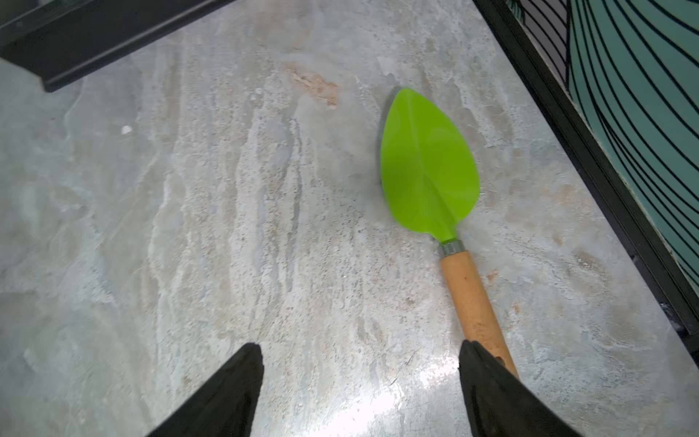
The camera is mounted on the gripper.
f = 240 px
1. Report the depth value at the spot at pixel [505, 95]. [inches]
7.8 inches
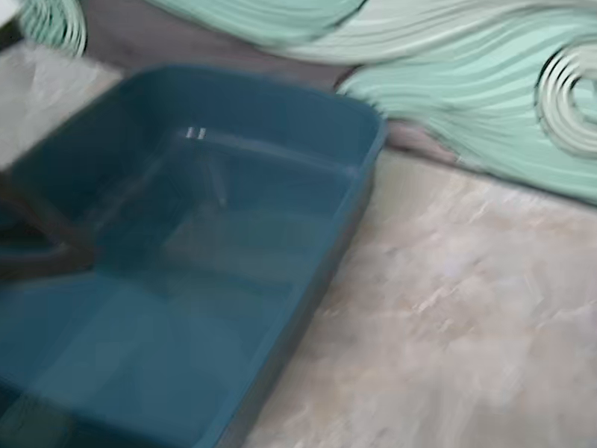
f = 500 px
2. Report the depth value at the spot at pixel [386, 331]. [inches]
14.1 inches
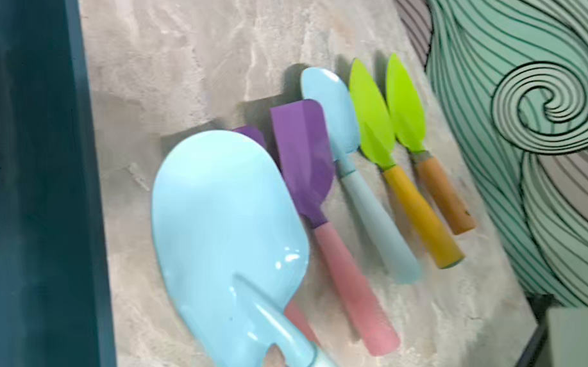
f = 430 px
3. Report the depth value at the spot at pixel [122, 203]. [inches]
9.9 inches
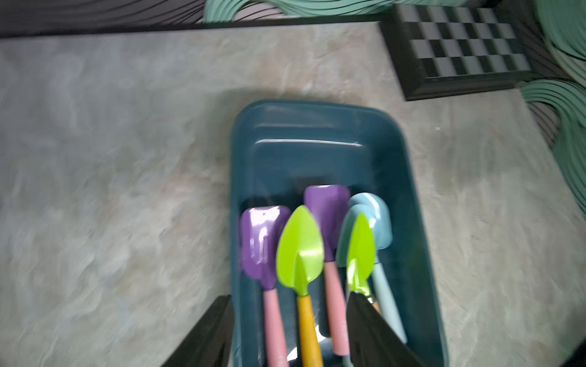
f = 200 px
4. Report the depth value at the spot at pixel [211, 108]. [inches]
12.2 inches
